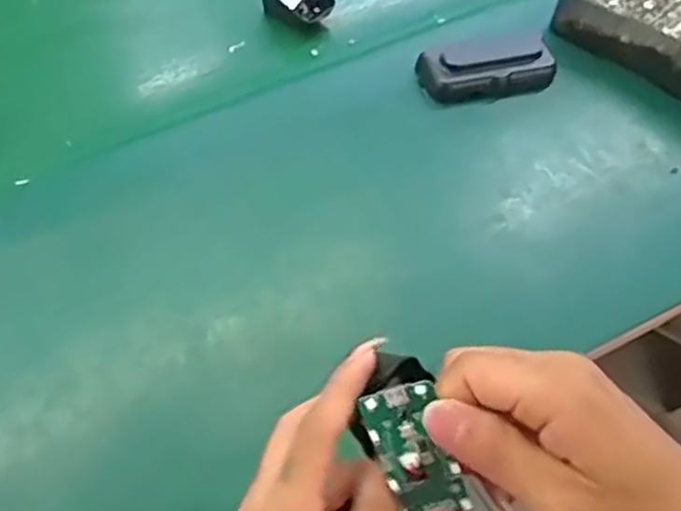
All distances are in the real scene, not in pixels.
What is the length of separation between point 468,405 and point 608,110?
382mm

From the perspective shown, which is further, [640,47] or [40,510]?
[640,47]

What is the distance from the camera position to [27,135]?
0.538 m

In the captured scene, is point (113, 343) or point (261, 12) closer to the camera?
point (113, 343)

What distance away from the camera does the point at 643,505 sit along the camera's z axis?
27.7 cm

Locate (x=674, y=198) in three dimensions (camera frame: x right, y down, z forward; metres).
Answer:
(0.238, -0.045, 0.545)

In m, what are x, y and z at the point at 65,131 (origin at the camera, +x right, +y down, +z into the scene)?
(-0.233, -0.105, 0.546)

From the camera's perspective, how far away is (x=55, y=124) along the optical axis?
548mm

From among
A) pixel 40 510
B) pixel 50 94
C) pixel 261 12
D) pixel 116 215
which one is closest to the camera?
pixel 40 510

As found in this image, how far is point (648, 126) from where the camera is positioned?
1.916 ft

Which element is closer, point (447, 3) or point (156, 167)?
point (156, 167)

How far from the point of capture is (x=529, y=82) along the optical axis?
1.912ft

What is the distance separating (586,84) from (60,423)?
1.610 feet

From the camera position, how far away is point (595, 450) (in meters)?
0.277

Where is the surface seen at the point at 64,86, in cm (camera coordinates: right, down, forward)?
(-24.6, -15.1, 57.1)

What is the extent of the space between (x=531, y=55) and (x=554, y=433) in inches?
15.19

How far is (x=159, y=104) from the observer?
1.842 ft

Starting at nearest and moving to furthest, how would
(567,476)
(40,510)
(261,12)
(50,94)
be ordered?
(567,476), (40,510), (50,94), (261,12)

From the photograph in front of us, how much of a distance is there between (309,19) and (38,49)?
255mm

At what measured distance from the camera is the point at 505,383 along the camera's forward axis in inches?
11.39

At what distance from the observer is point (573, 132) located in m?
0.570

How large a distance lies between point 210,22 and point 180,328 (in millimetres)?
334

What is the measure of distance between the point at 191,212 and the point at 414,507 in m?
0.275
